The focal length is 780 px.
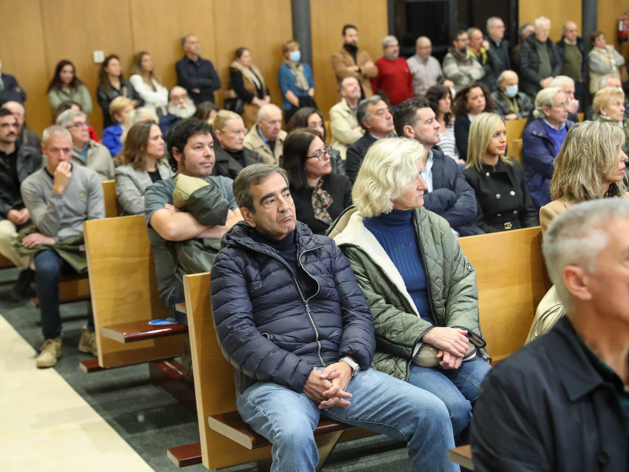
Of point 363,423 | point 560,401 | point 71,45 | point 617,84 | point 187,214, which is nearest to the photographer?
point 560,401

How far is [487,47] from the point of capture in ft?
33.5

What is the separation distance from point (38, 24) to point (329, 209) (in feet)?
21.4

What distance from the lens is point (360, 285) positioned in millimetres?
2679

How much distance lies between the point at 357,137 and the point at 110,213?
8.26 ft

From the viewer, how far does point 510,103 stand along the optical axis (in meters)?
7.73

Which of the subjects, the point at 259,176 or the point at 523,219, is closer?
the point at 259,176

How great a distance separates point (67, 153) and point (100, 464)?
6.62ft

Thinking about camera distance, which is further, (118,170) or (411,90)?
(411,90)

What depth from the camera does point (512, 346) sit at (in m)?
2.98

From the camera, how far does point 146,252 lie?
354cm

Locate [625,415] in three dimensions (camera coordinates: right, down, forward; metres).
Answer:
(0.56, 0.32, 1.42)

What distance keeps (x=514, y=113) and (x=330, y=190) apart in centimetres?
444

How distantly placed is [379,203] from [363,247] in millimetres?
165

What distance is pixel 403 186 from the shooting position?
2689mm

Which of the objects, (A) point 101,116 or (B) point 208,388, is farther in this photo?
(A) point 101,116

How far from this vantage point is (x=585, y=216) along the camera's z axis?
1.47 meters

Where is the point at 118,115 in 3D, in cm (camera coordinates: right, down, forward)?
(-170, -104, 674)

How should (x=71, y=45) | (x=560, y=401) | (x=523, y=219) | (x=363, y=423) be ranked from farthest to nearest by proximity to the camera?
(x=71, y=45), (x=523, y=219), (x=363, y=423), (x=560, y=401)

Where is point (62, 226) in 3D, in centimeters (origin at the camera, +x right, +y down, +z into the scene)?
(-138, -5, 425)

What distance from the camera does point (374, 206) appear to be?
2730 mm

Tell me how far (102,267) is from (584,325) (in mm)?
2405

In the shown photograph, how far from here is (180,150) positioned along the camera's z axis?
3.51 m
